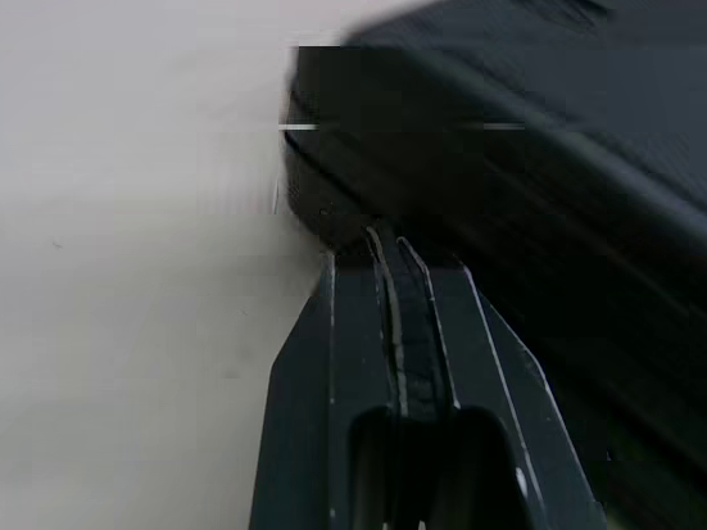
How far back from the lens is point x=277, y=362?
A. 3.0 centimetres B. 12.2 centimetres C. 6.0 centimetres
C

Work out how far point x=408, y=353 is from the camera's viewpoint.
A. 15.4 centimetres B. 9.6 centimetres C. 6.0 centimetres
C

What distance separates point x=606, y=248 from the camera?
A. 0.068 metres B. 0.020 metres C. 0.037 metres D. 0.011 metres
A

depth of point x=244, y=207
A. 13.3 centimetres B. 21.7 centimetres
A

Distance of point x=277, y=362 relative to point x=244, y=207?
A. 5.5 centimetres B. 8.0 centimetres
B

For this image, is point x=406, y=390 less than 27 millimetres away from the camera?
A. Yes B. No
B

